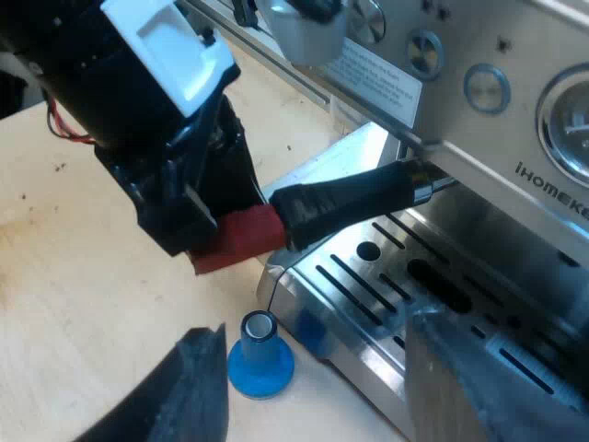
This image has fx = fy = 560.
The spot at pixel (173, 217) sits 0.206 m from the camera.
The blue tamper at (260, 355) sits 0.389 m from the camera.
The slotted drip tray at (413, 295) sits 0.413 m from the camera.
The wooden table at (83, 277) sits 0.479 m from the camera.
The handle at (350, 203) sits 0.281 m from the camera.
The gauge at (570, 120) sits 0.195 m from the camera.
